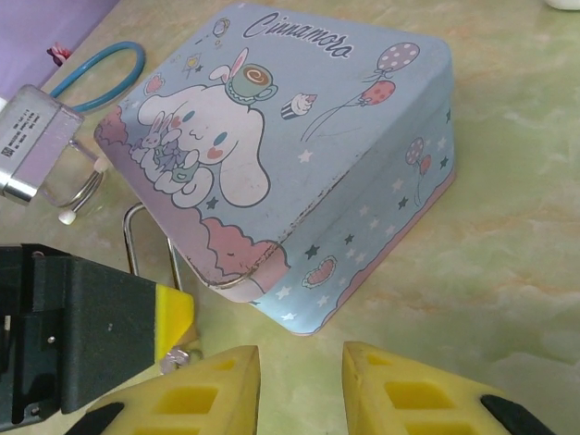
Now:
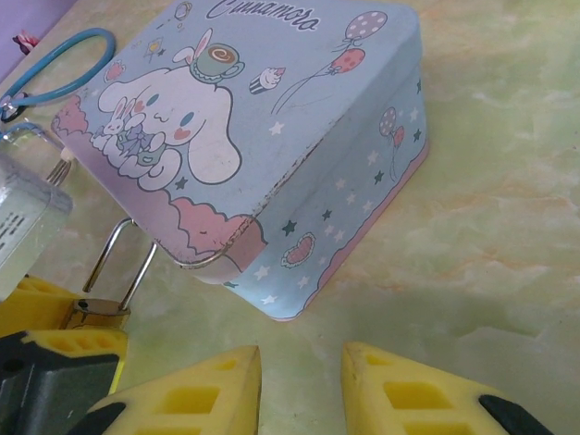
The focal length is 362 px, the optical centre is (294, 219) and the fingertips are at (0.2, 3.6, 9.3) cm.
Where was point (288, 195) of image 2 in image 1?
[312, 223]
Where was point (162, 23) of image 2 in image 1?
[201, 38]
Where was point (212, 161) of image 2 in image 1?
[242, 183]
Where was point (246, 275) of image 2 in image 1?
[268, 295]
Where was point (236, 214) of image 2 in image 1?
[262, 239]
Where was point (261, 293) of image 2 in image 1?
[281, 311]
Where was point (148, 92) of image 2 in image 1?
[185, 108]
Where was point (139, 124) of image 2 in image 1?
[175, 140]
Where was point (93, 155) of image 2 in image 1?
[132, 167]
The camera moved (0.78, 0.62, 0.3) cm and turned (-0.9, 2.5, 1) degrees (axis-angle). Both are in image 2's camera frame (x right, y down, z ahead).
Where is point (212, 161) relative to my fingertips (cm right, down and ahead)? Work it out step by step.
Match in image 1: (242, 183)
Lens distortion: small
Corrected for the turn = (242, 183) rotated by (0.9, -2.5, -1) degrees = (225, 178)
Shift in y = 178 - 161 = 17 px
Pixels from centre = 178 - 219 = -41 px
Depth = (focal length · move down - pixels from centre · move ahead) / shift = (362 · 0.62 - (-41) · 0.3) / 17 = (224.44 - (-12.3)) / 17 = 236.74 / 17 = 13.9 cm
Right of the camera = (x - centre x) · depth / focal length = (212 - 294) · 13.9 / 362 = -3.1 cm
Down from the camera = (y - centre y) · depth / focal length = (161 - 219) · 13.9 / 362 = -2.2 cm
From the fingertips = (right, down, depth) - fingertips = (-3.1, -2.2, 13.9) - (0.2, 3.6, 9.3) = (-3.3, -5.8, 4.6) cm
Between the fingers? no
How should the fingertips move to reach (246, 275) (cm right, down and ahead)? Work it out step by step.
Match in image 1: (268, 295)
Lens distortion: small
Corrected for the turn = (268, 295) rotated by (0.9, -2.5, -1) degrees = (253, 290)
Shift in y = 290 - 275 = 15 px
Pixels from centre = 290 - 219 = 71 px
Depth = (focal length · move down - pixels from centre · move ahead) / shift = (362 · 0.62 - 71 · 0.3) / 15 = (224.44 - 21.3) / 15 = 203.14 / 15 = 13.5 cm
Right of the camera = (x - centre x) · depth / focal length = (246 - 294) · 13.5 / 362 = -1.8 cm
Down from the camera = (y - centre y) · depth / focal length = (275 - 219) · 13.5 / 362 = 2.1 cm
From the fingertips = (right, down, depth) - fingertips = (-1.8, 2.1, 13.5) - (0.2, 3.6, 9.3) = (-2.0, -1.5, 4.2) cm
Between the fingers? no
